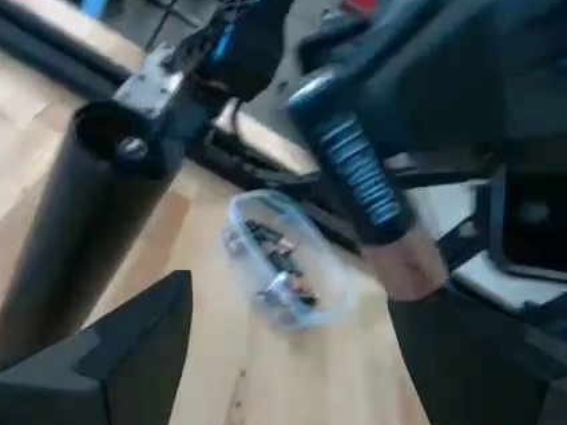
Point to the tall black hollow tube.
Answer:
(79,243)

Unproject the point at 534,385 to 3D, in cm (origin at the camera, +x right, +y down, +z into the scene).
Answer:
(3.5, 2.4, 6.2)

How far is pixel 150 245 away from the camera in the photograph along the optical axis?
1.262 ft

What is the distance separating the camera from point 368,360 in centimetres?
45.3

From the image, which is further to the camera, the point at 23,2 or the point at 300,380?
the point at 23,2

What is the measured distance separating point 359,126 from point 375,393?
39.4cm

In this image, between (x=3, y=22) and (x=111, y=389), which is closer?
(x=111, y=389)

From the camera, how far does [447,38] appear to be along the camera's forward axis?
0.303ft

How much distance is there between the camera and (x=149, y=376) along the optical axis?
7.5 cm

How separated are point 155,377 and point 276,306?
1.154ft

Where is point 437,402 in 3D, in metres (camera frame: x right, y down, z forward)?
(0.030, 0.038, 0.087)

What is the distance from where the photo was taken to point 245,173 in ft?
1.69

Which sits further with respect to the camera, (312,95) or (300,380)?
(300,380)

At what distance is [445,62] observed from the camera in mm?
93

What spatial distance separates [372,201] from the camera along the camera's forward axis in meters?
0.09

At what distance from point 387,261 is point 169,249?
329mm

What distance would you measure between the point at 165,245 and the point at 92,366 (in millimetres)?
347

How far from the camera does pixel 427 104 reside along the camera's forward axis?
0.09 m
